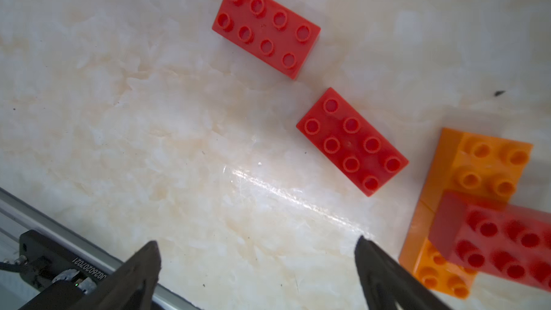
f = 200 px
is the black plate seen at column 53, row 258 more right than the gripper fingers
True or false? False
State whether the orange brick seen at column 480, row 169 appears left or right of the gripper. Right
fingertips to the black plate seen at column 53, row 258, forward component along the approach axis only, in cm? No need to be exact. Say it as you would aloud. Eight centimetres
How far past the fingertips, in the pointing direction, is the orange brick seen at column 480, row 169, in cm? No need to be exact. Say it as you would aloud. Three centimetres
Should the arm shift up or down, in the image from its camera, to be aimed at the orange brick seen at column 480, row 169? Up
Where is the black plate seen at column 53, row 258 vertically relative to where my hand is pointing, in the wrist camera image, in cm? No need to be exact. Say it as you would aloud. Down: twelve centimetres
